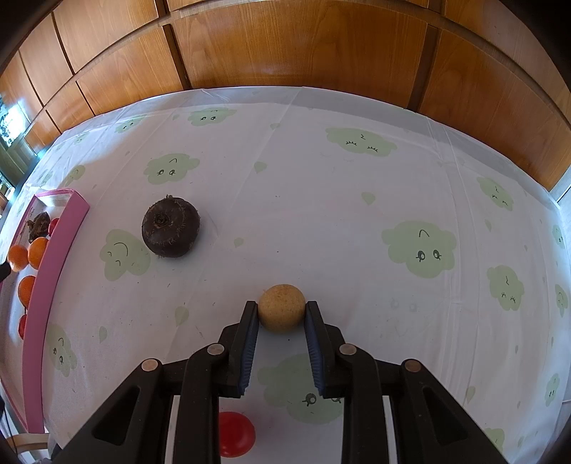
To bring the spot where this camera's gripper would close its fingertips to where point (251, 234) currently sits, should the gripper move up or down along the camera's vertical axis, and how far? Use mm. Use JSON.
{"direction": "up", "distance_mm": 46}

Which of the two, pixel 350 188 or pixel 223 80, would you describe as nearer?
pixel 350 188

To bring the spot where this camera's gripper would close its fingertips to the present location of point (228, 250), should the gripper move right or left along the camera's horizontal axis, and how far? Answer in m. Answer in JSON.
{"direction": "left", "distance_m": 0.037}

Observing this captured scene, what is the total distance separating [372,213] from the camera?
151mm

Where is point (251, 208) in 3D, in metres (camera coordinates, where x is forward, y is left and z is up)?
(0.158, 0.022, 0.030)

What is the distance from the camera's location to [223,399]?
103 millimetres

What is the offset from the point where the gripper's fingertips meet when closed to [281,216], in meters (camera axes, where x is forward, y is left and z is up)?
(0.025, 0.001, 0.060)

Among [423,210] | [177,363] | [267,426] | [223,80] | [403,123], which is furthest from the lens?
[223,80]

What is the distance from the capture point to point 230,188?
0.168 meters

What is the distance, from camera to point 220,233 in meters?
0.151

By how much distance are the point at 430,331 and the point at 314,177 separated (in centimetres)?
14.4

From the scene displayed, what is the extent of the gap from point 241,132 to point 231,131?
1.2 cm

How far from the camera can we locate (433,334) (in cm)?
11.0

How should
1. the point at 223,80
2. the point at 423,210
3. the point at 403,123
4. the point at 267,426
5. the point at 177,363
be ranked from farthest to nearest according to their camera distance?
the point at 223,80, the point at 403,123, the point at 423,210, the point at 267,426, the point at 177,363

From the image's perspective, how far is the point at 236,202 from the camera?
0.161 meters

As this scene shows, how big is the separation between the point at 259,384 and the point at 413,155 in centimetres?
23.7

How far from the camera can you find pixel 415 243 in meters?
0.138

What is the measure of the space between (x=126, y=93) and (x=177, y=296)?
0.501 m

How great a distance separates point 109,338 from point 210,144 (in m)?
0.200

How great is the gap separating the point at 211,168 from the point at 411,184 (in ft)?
0.585

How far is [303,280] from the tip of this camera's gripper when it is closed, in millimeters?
22

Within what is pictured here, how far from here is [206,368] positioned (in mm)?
67

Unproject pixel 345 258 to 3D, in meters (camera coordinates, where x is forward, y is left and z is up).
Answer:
(0.137, -0.041, -0.006)

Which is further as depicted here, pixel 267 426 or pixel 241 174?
pixel 241 174

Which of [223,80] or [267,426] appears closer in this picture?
[267,426]

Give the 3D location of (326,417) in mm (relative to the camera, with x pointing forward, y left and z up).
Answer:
(95, -26, -96)

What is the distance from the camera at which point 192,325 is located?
0.124m
